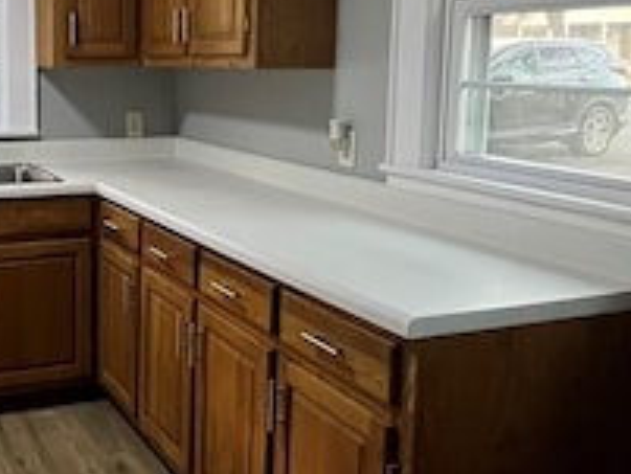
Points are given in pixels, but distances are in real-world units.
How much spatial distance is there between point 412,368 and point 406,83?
3.53 feet

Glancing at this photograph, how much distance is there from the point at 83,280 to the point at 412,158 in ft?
4.37

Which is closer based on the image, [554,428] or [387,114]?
[554,428]

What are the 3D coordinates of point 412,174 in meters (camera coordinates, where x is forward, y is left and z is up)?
(2.57, -0.24, 0.18)

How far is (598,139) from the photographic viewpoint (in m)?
2.20

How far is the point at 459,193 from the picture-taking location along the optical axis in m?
2.43

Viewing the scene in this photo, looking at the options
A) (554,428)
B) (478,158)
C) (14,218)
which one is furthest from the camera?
(14,218)

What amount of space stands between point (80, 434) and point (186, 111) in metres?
1.50

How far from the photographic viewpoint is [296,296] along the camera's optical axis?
202cm

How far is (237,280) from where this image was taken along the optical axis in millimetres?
2234

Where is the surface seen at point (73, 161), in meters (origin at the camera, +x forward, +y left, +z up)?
(3.61, 1.06, 0.32)

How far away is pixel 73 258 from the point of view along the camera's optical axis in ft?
10.2

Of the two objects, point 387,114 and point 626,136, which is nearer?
point 626,136

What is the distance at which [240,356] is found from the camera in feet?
7.40

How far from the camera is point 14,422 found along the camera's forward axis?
3041mm

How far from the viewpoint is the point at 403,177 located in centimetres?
260

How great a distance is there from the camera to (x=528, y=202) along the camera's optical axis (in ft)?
7.39

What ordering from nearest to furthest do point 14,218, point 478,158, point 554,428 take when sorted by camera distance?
1. point 554,428
2. point 478,158
3. point 14,218

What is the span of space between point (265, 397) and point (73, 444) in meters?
1.09

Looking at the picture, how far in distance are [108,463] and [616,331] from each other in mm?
1627

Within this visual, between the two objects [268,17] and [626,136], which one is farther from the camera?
[268,17]

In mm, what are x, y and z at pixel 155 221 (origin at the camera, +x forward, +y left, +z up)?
(2642, 507, 46)

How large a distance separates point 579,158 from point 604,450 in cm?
67
